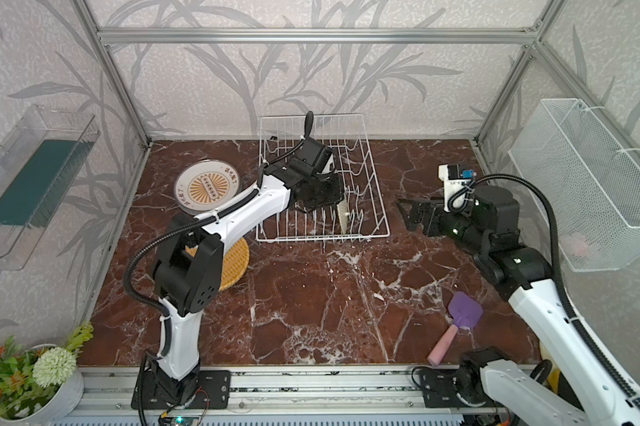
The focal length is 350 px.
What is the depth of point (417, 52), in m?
1.035
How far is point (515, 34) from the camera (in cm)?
96.4
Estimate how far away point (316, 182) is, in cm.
76.6
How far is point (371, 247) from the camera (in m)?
0.975
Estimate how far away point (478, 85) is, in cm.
112.2
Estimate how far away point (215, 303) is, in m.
0.878
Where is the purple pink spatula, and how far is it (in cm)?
(466, 311), 85.6 cm
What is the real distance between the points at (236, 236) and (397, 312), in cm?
52.0
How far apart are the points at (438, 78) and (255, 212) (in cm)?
81.2
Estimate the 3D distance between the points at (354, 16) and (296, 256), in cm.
66.6
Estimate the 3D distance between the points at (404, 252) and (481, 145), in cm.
57.9
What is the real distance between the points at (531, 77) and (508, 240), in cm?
68.4
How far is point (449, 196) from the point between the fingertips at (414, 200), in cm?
11.5
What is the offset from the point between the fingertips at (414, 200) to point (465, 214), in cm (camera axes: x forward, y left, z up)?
-11.8, -5.6, -1.6
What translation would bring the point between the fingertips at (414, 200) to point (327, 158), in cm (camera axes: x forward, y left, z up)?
-3.5, 19.4, 9.2
